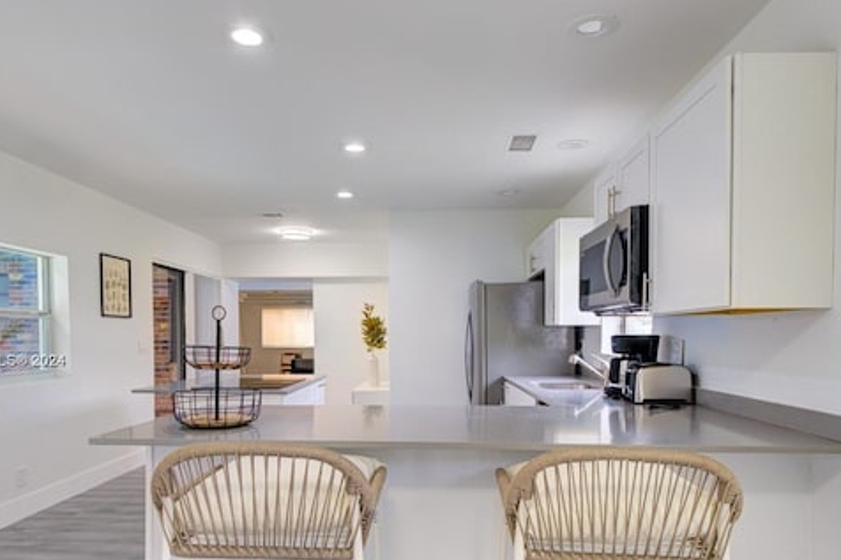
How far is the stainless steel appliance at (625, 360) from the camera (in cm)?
290.4
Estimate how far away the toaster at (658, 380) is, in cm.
252.1
